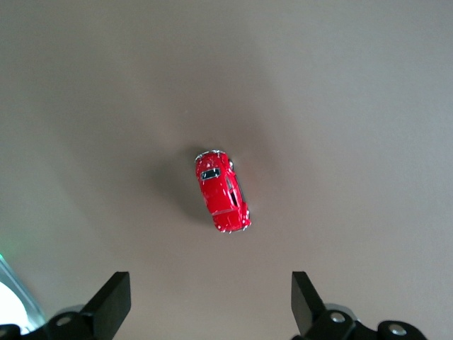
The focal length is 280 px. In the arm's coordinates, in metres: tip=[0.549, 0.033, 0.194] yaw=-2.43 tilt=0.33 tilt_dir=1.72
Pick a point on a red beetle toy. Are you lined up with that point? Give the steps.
Red beetle toy: pixel (223, 191)
Spot straight below the gripper: (249, 165)
Offset right in the image ~ -0.024 m
Offset up in the image ~ -0.016 m
Image right, in the arm's axes = (cos(yaw), sin(yaw)) = (cos(-2.43), sin(-2.43)) = (-0.757, -0.653)
Image up, in the arm's axes = (-sin(yaw), cos(yaw)) = (0.653, -0.757)
Move = offset right * image right + offset up * image up = -0.024 * (-0.757, -0.653) + (-0.016) * (0.653, -0.757) = (0.008, 0.028) m
Goal = tip + move = (0.549, 0.033) + (0.008, 0.028) = (0.557, 0.061) m
Distance to move = sqrt(0.008**2 + 0.028**2) = 0.029 m
Lined up (within 0.02 m)? 0.029 >= 0.02, so no
